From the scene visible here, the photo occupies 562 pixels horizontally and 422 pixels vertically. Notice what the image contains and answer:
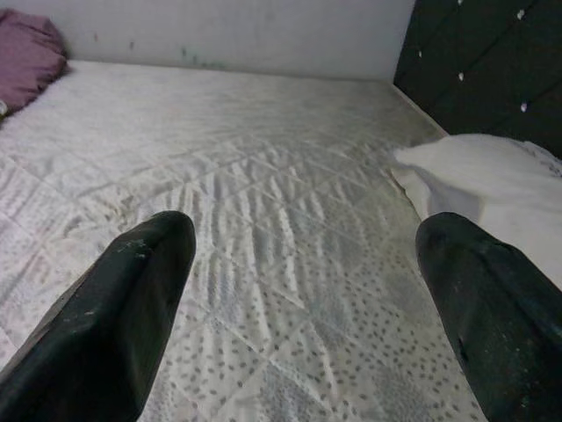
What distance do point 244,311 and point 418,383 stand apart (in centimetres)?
23.8

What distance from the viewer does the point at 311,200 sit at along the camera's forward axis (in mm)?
721

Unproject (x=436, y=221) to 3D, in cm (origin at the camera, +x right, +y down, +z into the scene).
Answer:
(4.2, 0.3, 9.6)

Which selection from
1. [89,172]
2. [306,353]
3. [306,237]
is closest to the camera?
[306,353]

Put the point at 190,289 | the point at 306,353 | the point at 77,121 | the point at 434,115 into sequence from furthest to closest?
the point at 434,115, the point at 77,121, the point at 190,289, the point at 306,353

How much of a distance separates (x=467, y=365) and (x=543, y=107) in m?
0.907

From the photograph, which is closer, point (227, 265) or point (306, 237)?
point (227, 265)

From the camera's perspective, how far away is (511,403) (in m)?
0.064

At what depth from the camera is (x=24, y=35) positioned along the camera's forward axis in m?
1.085

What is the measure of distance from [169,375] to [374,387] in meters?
0.243

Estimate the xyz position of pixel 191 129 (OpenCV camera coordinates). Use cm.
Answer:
(-22.9, -20.3, 90.9)

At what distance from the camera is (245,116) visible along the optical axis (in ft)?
3.308

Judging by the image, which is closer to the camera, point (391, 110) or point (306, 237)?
point (306, 237)

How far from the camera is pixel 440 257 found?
0.295 ft

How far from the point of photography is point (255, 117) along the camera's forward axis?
101.1cm

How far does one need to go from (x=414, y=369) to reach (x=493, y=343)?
442 mm

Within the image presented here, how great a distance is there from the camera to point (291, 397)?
0.407 m

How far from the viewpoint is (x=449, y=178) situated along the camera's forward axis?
638 mm

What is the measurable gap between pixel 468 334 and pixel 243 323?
1.409 ft

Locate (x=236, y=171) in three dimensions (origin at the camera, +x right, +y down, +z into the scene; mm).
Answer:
(-99, -82, 777)

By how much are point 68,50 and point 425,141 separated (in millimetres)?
1216

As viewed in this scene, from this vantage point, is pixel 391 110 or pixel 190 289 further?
pixel 391 110

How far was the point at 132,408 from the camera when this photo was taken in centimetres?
6.9
